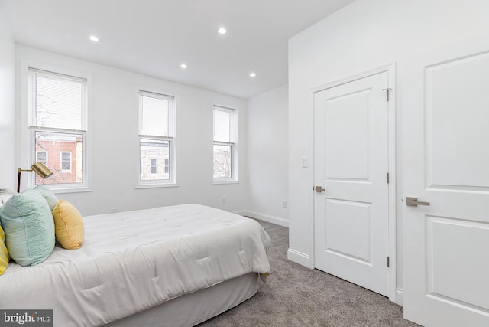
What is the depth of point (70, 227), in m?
1.536
